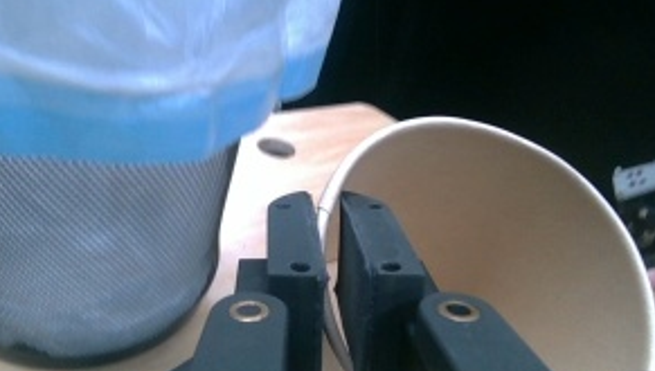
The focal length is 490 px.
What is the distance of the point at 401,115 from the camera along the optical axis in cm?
179.1

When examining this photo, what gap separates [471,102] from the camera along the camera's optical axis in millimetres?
1536

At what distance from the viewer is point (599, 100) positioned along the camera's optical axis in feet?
4.050

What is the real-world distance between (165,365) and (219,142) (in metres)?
0.185

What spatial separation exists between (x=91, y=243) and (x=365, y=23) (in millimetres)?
1619

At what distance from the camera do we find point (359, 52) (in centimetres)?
178.8

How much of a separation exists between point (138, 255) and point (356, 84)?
1673 millimetres

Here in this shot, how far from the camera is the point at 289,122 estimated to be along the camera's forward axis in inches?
27.18

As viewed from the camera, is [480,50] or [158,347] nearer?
[158,347]

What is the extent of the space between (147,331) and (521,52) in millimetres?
1320

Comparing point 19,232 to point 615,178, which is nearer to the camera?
point 19,232

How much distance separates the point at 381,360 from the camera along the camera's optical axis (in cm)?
8.1

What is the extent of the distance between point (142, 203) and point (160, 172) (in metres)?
0.020

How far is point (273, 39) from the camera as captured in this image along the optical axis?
0.212m

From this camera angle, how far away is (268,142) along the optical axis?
0.624m

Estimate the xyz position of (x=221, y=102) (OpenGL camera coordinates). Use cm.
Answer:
(-4.3, 3.3, -19.5)

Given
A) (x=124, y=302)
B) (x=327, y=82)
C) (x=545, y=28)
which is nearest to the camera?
(x=124, y=302)

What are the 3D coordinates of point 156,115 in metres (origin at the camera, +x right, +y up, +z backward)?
(-0.063, 0.026, -0.176)

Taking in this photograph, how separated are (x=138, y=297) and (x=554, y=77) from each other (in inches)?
50.32

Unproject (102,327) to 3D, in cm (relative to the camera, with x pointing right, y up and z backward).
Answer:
(-13.9, -8.8, -28.5)

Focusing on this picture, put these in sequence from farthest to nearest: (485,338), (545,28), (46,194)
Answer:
(545,28) → (46,194) → (485,338)

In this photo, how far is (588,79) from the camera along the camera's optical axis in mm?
1246

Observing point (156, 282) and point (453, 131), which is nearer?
point (453, 131)
